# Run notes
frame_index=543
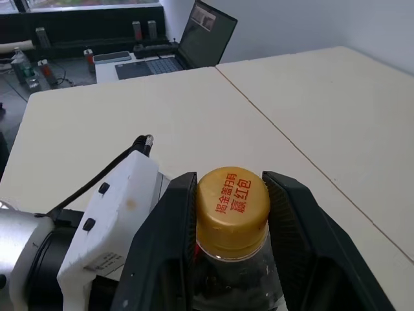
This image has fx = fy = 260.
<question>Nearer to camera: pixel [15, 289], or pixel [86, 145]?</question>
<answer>pixel [15, 289]</answer>
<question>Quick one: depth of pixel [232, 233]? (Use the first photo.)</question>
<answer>about 8.0 centimeters</answer>
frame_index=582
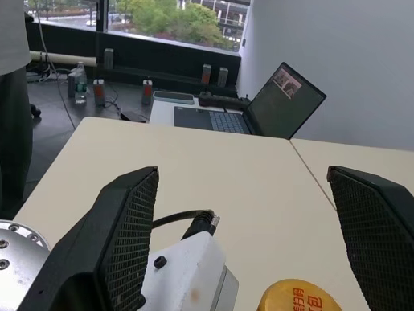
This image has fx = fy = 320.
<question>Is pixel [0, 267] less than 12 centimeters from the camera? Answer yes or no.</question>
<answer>no</answer>
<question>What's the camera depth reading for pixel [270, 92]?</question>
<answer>about 102.8 centimeters</answer>
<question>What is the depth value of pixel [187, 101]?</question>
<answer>about 101.4 centimeters</answer>
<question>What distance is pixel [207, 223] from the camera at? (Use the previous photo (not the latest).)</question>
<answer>about 8.3 centimeters</answer>
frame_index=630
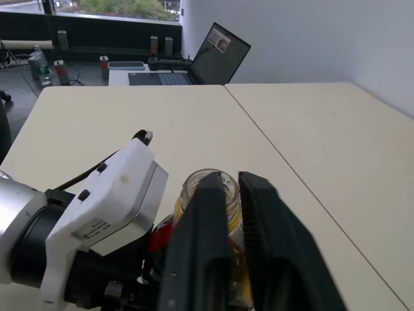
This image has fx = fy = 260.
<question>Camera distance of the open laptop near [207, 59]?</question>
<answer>about 97.7 centimeters</answer>
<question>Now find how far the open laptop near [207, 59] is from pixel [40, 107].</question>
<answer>about 66.4 centimeters</answer>
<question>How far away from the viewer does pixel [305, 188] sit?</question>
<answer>about 35.8 centimeters</answer>
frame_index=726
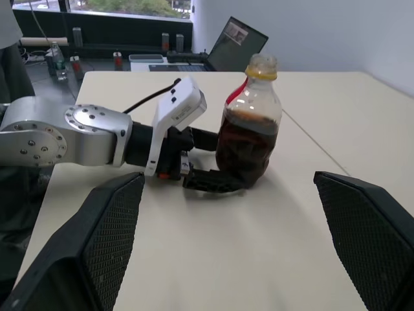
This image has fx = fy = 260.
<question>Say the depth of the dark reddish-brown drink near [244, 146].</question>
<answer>about 28.4 centimeters</answer>
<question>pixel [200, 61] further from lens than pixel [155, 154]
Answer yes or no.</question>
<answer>yes</answer>
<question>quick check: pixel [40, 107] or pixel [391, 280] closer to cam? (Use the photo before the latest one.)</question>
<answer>pixel [391, 280]</answer>
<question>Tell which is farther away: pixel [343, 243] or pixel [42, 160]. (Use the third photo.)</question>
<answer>pixel [42, 160]</answer>
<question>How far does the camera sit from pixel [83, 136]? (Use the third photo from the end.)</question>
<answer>about 53.0 centimeters</answer>
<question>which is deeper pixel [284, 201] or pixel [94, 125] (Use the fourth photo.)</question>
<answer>pixel [284, 201]</answer>
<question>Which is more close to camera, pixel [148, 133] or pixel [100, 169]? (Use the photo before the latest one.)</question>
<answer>pixel [100, 169]</answer>
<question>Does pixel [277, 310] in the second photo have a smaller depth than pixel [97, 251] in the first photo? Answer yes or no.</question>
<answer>no</answer>
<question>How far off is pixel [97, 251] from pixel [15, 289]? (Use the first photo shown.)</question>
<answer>about 5.4 centimeters</answer>
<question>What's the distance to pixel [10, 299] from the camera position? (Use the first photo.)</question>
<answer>about 10.9 centimeters</answer>
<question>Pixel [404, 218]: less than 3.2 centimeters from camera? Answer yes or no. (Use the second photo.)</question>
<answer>no</answer>
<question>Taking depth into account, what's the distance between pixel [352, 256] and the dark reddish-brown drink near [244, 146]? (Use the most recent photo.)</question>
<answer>about 21.0 centimeters</answer>
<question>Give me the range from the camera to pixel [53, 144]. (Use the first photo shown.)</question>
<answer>about 39.0 centimeters</answer>
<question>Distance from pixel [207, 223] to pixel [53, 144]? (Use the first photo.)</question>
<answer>about 38.8 centimeters</answer>
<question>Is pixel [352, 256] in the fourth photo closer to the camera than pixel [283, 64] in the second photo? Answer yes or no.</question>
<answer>yes</answer>
